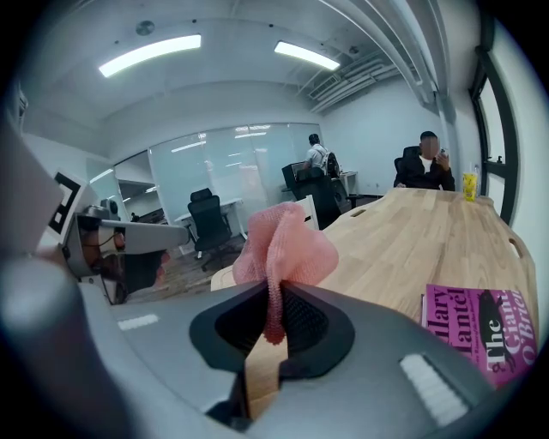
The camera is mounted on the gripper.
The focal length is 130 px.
In this photo, of pixel (226,160) and the pink cloth at (280,249), the one closer to the camera is the pink cloth at (280,249).
In this photo, of pixel (185,131) and pixel (164,235), the one closer to the camera is pixel (164,235).
In this photo, of pixel (345,144) and pixel (352,229), the one closer to the camera is pixel (352,229).
